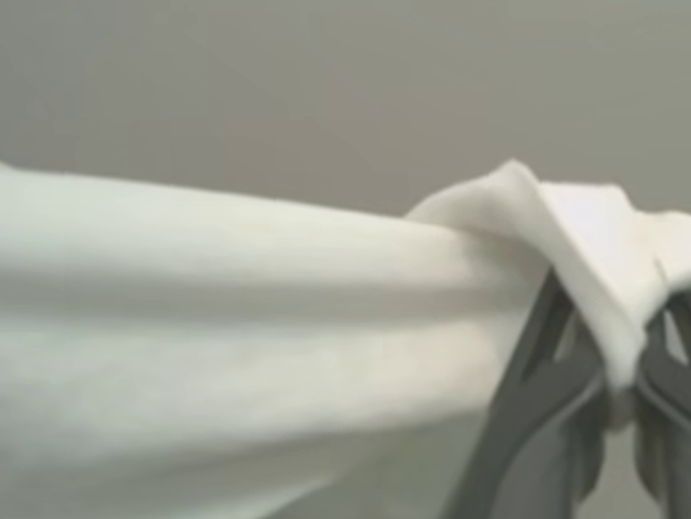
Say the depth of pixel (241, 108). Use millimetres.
about 353 mm

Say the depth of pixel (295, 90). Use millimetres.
about 340 mm

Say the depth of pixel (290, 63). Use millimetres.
about 336 mm

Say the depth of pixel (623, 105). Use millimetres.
about 293 mm

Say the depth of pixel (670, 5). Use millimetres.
about 271 mm

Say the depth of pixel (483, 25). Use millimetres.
about 301 mm

